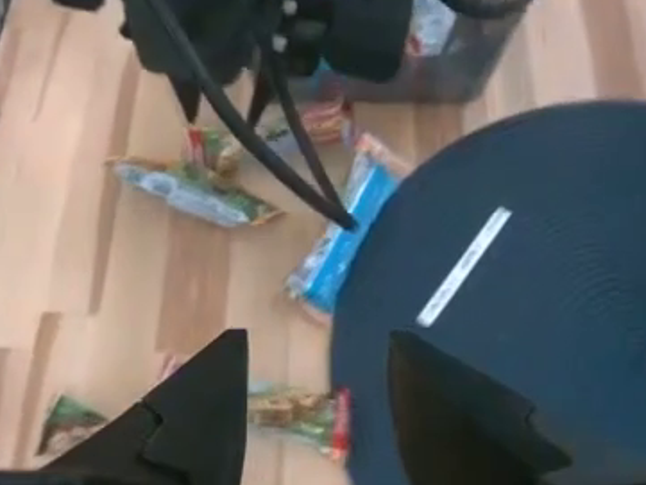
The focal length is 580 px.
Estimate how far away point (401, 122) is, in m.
0.436
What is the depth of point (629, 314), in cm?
35.9
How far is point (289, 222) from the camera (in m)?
0.417
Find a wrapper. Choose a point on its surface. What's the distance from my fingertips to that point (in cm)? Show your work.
Where the fingertips would meet: pixel (320, 351), depth: about 10.9 cm
Wrapper: pixel (179, 183), depth: about 41.6 cm
Forward = object depth - fingertip depth = 41.6 - 10.9 = 30.7 cm
Right of the fingertips: about -7.1 cm
Down from the fingertips: about -6.8 cm
Total distance = sqrt(forward^2 + right^2 + down^2) = sqrt(30.7^2 + (-7.1)^2 + (-6.8)^2) = 32.2 cm
